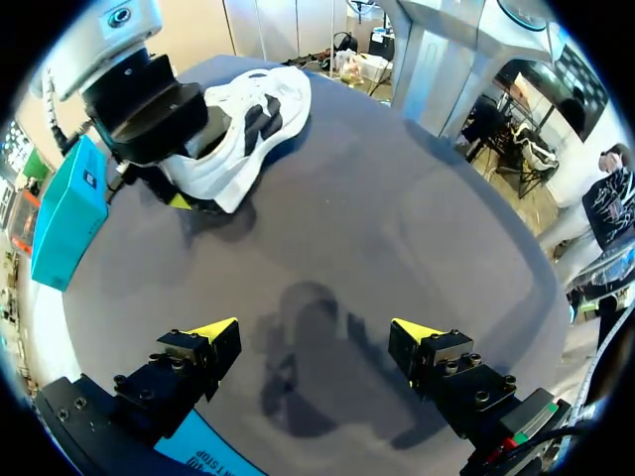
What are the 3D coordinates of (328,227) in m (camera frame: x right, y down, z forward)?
(0.017, -0.020, 0.277)

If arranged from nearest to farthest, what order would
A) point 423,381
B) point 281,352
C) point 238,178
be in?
point 423,381
point 281,352
point 238,178

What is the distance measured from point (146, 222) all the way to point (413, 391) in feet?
1.619

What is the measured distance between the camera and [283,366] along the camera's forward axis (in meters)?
0.214

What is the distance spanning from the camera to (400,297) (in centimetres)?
24.2

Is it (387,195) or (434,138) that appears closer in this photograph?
(387,195)

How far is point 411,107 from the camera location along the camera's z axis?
1.885 ft

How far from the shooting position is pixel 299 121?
0.944ft

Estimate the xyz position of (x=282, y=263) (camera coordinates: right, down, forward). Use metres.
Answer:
(-0.042, 0.026, 0.260)

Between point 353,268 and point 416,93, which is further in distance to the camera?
point 416,93

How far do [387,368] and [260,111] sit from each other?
364 mm

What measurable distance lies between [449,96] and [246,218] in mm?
727

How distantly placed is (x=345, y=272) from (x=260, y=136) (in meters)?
0.210

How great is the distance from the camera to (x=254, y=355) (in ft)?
0.717

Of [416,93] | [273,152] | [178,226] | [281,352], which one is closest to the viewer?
[281,352]

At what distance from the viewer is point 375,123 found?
1.171 ft

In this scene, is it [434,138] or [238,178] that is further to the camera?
[434,138]

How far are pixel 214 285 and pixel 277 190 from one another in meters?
0.160

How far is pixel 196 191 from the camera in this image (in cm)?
21.4

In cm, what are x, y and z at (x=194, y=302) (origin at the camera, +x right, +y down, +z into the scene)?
(-16.2, 8.1, 24.0)

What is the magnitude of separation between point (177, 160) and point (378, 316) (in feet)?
0.969

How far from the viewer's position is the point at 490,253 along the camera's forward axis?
259mm

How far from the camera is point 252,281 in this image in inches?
9.92
